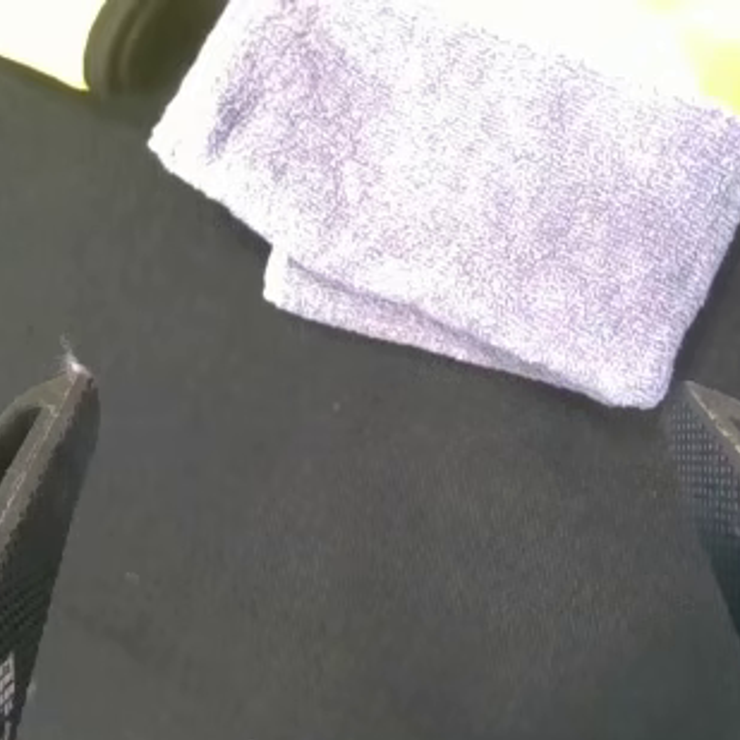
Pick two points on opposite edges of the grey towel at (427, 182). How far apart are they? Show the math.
Real span ≈ 16.7 cm
Opposite edges: (181, 94), (710, 284)
Apparent span = √((710 - 181)² + (284 - 94)²) = 562 px
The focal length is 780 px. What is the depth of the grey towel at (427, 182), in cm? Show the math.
Distance from the camera = focal length × real span / apparent span = 780 × 16.7 / 562 = 23.2 cm
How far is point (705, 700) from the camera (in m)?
0.280
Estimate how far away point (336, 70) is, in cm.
23.8
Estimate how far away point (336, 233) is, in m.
0.237
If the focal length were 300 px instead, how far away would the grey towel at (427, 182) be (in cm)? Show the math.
Distance from the camera = focal length × real span / apparent span = 300 × 16.7 / 562 = 8.9 cm
